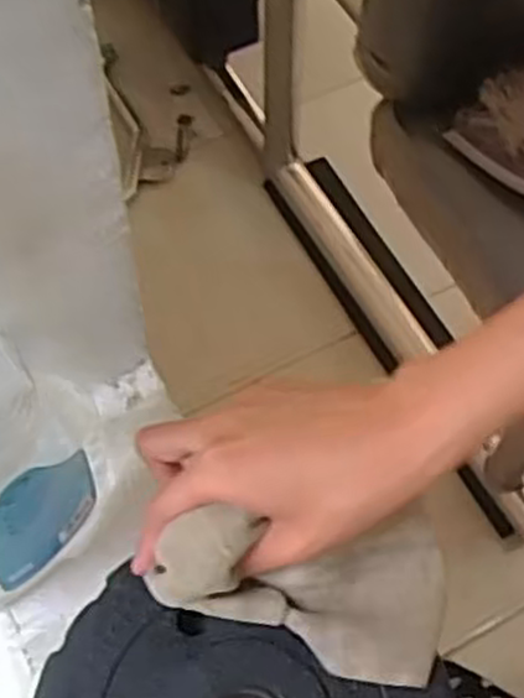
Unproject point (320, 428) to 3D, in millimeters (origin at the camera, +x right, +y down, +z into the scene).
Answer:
(23, 31, 361)

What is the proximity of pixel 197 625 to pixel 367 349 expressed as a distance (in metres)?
0.791

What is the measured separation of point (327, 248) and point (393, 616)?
35.10 inches

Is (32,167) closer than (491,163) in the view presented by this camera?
Yes

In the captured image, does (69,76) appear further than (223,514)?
No

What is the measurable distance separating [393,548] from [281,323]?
2.536ft

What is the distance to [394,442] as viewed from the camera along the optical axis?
35.3 centimetres

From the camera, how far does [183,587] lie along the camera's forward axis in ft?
1.208

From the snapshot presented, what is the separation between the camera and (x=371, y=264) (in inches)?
48.24

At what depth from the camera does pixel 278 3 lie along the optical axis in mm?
1065

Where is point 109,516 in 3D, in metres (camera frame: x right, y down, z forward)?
(-0.076, 0.084, 0.456)

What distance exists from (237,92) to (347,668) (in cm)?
108.3

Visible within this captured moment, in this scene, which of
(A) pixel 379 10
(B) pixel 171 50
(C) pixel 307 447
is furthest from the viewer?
(B) pixel 171 50

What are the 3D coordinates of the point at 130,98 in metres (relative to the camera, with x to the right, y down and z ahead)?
(-0.196, -0.374, 1.354)

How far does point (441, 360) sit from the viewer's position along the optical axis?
0.359 meters

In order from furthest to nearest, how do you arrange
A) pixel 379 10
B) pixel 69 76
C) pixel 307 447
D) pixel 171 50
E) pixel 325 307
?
pixel 171 50, pixel 325 307, pixel 379 10, pixel 307 447, pixel 69 76

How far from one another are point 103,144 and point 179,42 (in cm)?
108.6

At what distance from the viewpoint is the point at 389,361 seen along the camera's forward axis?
116.5cm

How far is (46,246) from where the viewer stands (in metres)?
0.371

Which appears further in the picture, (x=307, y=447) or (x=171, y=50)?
(x=171, y=50)

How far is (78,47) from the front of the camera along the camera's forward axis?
12.04 inches

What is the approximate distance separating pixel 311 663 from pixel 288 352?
766 millimetres

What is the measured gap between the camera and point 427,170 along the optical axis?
26.45 inches
